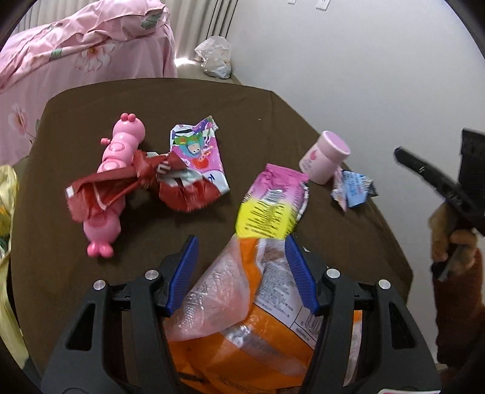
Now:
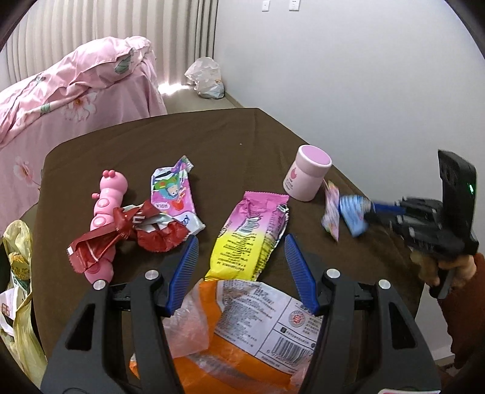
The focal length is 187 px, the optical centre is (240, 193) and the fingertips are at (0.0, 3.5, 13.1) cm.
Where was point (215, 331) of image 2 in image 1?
[252, 297]
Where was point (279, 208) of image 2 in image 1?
[301, 185]
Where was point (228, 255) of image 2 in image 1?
[256, 222]
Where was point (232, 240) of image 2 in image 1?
[258, 207]
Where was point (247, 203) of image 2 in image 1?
[269, 174]
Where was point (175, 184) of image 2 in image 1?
[196, 143]
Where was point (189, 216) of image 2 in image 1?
[215, 176]
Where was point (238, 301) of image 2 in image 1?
[274, 264]
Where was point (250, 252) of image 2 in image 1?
[279, 220]
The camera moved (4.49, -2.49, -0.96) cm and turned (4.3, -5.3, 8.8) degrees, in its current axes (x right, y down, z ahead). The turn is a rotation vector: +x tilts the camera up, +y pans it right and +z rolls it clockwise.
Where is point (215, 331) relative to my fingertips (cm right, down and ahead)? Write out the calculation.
Same point in image 1: (252, 297)
Lens distortion: too large to triangulate
Depth: about 11.1 cm
Right of the camera: about -1.9 cm
Down from the camera: about 10.3 cm
From the fingertips = (right, down, depth) - fingertips = (-1.9, 10.3, 11.1) - (0.0, 3.5, 13.1) = (-1.9, 6.8, -2.0) cm
If I closed now, would that point be between the fingertips? no
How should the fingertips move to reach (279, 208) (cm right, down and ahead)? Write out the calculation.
Same point in image 1: (301, 185)
Lens distortion: small
Without the rotation = (301, 185) rotated by (-4.3, 5.3, -8.8) degrees = (320, 188)
Shift in x = 320 - 279 = 41 px
Pixels from centre = 320 - 240 = 80 px
Depth = (focal length * move right - pixels from centre * move ahead) / shift = (187 * 4.49 - 80 * (-0.96)) / 41 = (839.63 - (-76.8)) / 41 = 916.43 / 41 = 22.4 cm
Right of the camera: about 4.8 cm
Down from the camera: about 1.9 cm
From the fingertips = (right, down, depth) - fingertips = (4.8, 1.9, 22.4) - (0.0, 3.5, 13.1) = (4.8, -1.6, 9.3) cm
If I closed now, would that point be between the fingertips? no
